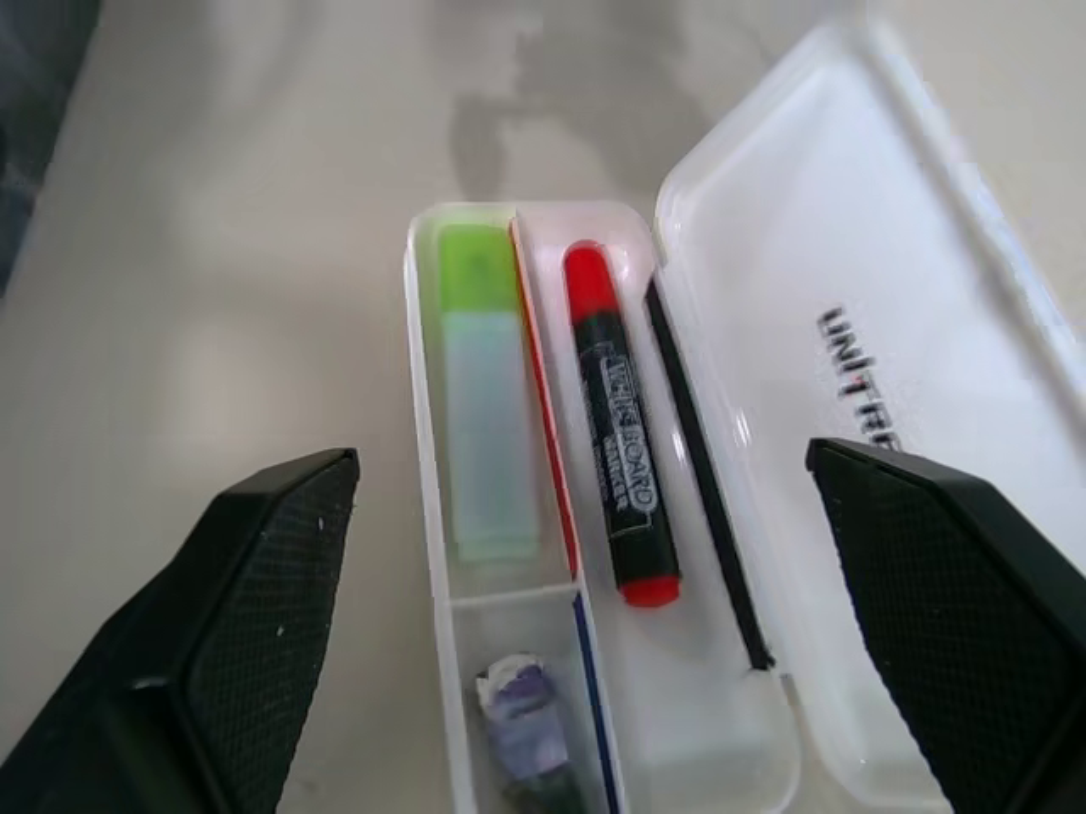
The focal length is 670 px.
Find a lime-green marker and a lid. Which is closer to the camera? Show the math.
Lime-green marker: at (487, 407), depth ≈ 21.7 cm
Lid: at (854, 295), depth ≈ 18.2 cm
Comparison: 18.2 < 21.7
Closer to the camera: lid
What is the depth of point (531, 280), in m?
0.246
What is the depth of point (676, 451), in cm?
22.3
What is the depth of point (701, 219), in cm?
24.6
